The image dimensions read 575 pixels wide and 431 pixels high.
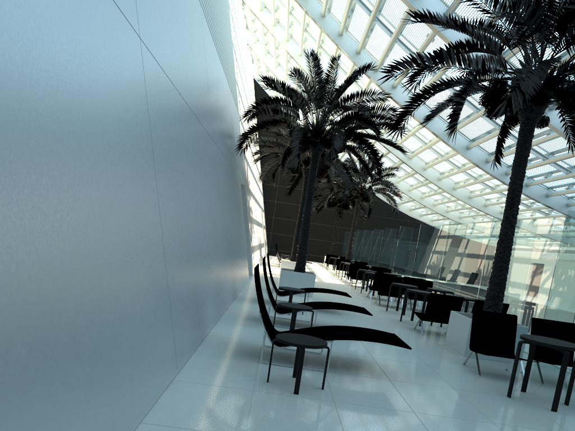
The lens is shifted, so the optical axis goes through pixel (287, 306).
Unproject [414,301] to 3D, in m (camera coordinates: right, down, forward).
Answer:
(3.08, -0.13, 11.84)

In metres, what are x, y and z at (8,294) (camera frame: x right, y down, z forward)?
(-1.20, -0.05, 2.10)

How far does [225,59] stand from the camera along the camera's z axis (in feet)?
45.2

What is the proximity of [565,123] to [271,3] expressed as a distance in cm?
1735

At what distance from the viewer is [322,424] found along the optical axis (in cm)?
426

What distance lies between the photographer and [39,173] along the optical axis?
8.07ft

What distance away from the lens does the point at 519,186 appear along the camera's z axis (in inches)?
332

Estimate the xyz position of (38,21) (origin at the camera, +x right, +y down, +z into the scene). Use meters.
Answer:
(-1.31, -1.51, 2.58)

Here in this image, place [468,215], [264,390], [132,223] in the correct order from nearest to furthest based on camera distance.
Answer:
[132,223], [264,390], [468,215]

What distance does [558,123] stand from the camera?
13660 mm

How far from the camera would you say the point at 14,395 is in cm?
209

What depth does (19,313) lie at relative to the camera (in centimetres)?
218

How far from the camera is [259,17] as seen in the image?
24.5m

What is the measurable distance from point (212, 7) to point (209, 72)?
110 inches

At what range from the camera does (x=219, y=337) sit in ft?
23.2

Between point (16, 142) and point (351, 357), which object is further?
point (351, 357)

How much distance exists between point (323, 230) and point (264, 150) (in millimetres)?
20482

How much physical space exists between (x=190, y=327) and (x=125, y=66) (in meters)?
2.93

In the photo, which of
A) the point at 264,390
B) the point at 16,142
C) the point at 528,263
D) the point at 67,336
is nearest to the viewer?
the point at 16,142

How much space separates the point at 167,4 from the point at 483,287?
8.38m

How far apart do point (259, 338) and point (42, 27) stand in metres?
5.26

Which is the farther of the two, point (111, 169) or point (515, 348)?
point (515, 348)

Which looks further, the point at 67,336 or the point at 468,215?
the point at 468,215
